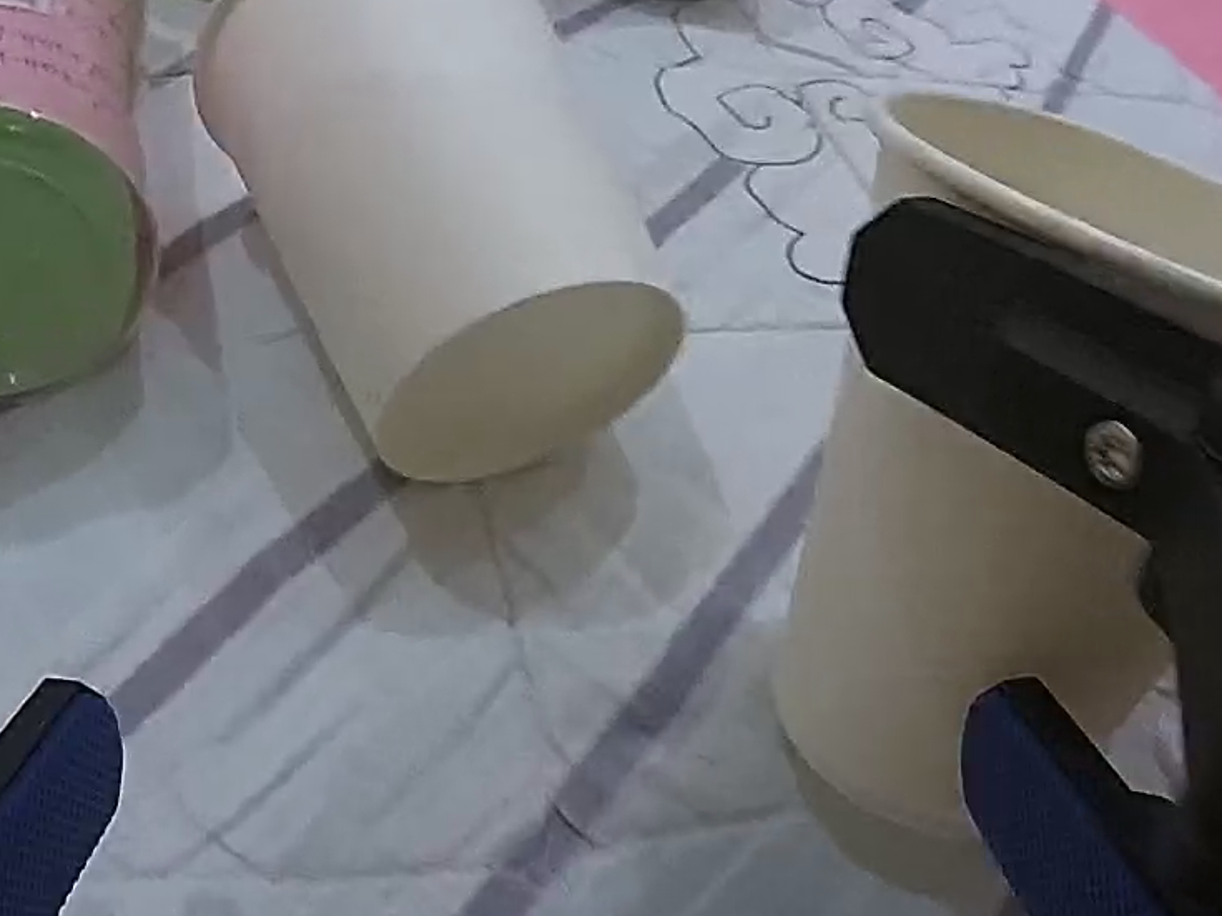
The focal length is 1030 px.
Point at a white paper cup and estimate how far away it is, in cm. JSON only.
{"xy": [469, 256], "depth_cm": 14.2}
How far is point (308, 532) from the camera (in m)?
0.16
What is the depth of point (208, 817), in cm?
13.0
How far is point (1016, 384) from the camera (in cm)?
7.6
